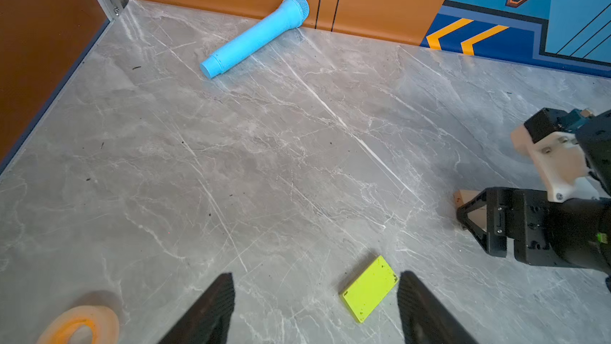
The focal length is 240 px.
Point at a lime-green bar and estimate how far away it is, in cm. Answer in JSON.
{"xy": [369, 287], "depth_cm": 25.4}
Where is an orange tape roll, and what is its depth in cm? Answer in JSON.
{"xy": [74, 340], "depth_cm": 21.0}
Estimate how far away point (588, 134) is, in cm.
17.3
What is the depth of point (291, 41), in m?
0.455
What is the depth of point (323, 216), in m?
0.299
